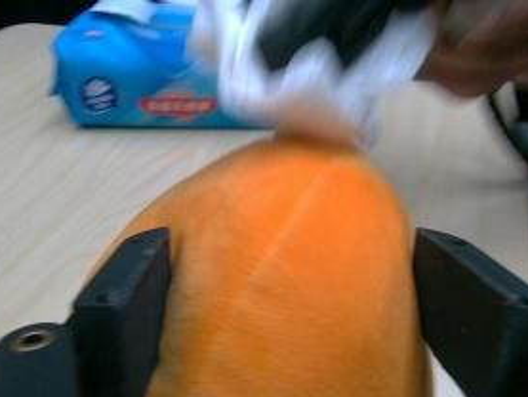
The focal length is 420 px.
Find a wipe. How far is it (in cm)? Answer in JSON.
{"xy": [315, 94], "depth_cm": 10.1}
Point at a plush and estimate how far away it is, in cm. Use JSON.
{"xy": [290, 376], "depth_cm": 7.4}
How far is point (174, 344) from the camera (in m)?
0.079
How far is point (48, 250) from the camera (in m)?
0.247
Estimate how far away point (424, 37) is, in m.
0.120
